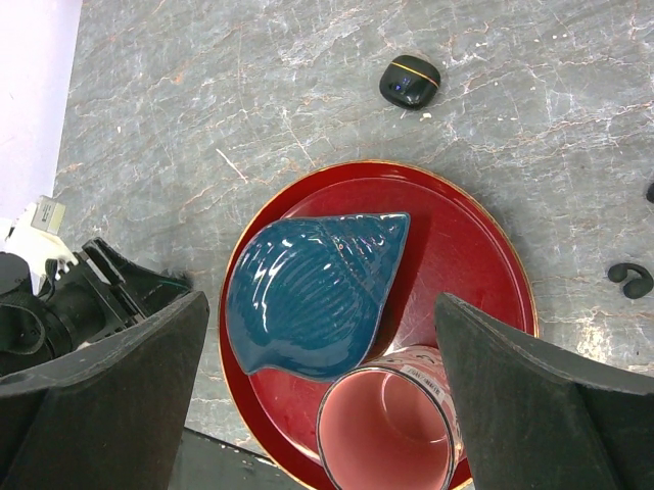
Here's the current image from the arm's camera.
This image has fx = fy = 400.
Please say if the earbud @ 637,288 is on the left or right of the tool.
right
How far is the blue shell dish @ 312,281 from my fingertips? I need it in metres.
0.228
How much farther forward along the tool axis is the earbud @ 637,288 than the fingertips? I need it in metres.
0.075
